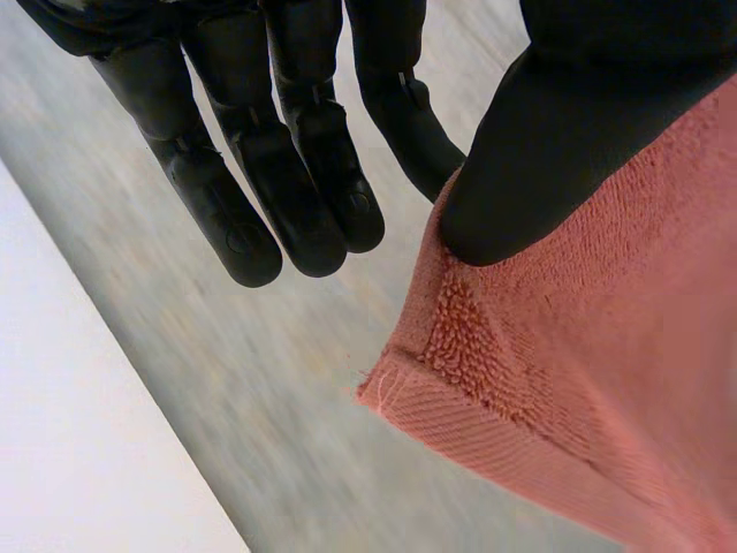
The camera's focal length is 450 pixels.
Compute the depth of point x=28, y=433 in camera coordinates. 43.2 centimeters
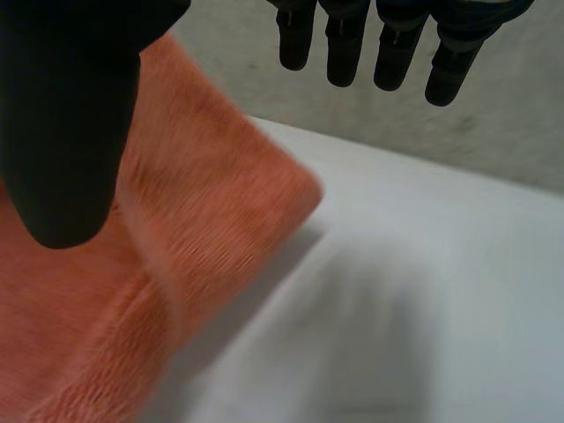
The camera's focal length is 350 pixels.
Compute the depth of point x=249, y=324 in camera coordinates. 33.7 centimeters
